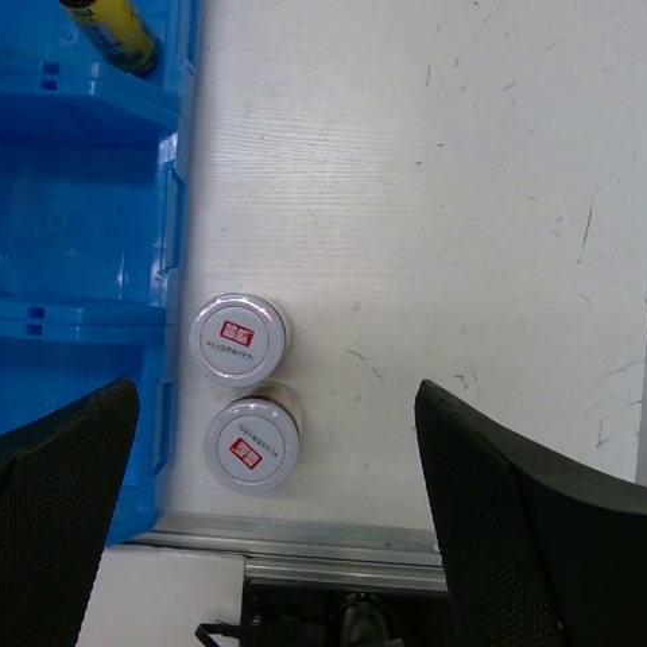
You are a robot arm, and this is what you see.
Is the blue bin at column 28, row 165 located on the left relative to the gripper in this image?
Answer:
yes
How far ahead along the tool axis is the blue bin at column 28, row 165 from the TCP? In centimeters, please.
Answer:
30cm ahead.
